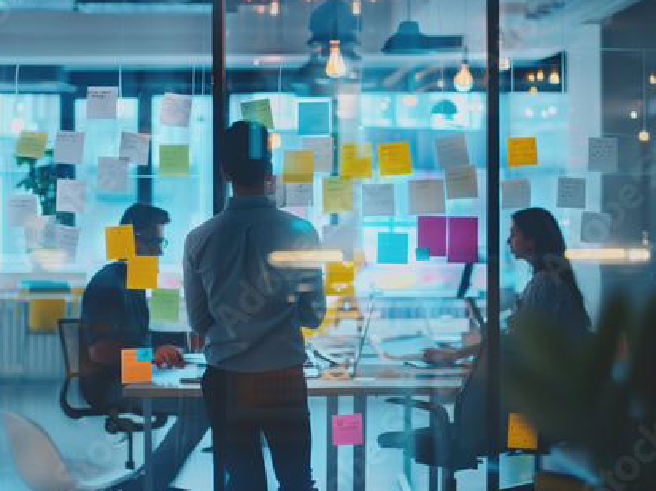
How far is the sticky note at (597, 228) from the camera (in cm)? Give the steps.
Edges: (595, 212), (595, 244)
Physical size ≈ 14.6 cm
Apparent size = 244 − 212 = 32 px
Focal length ≈ 770 px
Depth = focal length × physical size ÷ apparent size = 770 × 14.6 ÷ 32 = 351.3 cm
